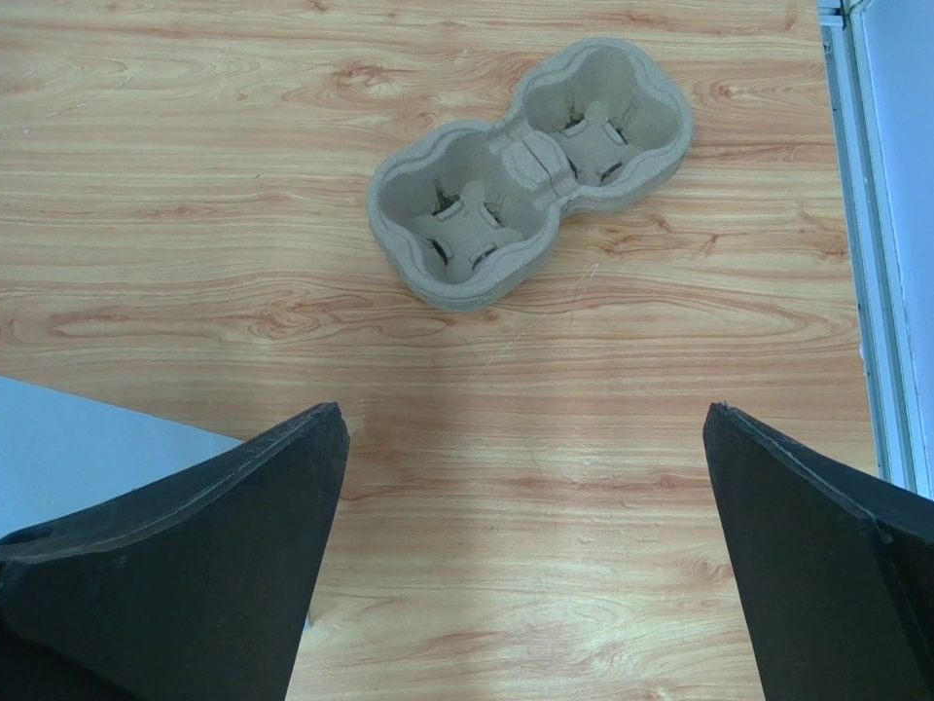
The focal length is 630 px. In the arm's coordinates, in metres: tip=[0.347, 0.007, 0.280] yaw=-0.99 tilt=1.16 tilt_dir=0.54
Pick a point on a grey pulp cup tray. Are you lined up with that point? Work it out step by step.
Grey pulp cup tray: at (473, 193)
Spot straight below the gripper: (498, 486)
Offset right in the picture ≈ -0.020 m
Offset up in the picture ≈ 0.192 m
Picture right, in the arm's axes = (cos(yaw), sin(yaw)) = (cos(-0.99), sin(-0.99)) = (0.549, -0.836)
Picture up, in the arm's axes = (-sin(yaw), cos(yaw)) = (0.836, 0.549)
Move = offset right × picture right + offset up × picture up = -0.020 × (0.549, -0.836) + 0.192 × (0.836, 0.549) = (0.150, 0.122) m
Target = tip + move = (0.347, 0.007) + (0.150, 0.122) = (0.497, 0.129) m
Length of the move = √(0.150² + 0.122²) = 0.193 m
Lined up (within 0.02 m)? 0.193 ≥ 0.02, so no
